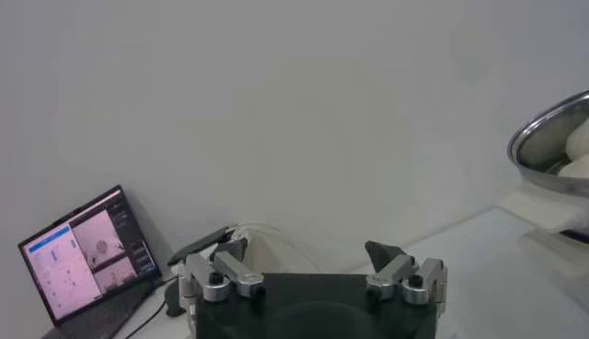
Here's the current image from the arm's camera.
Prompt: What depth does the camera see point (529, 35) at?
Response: 56.4cm

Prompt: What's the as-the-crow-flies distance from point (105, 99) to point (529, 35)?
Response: 89.9cm

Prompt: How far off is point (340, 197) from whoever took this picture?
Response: 69.4cm

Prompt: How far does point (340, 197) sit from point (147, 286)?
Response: 49.8cm

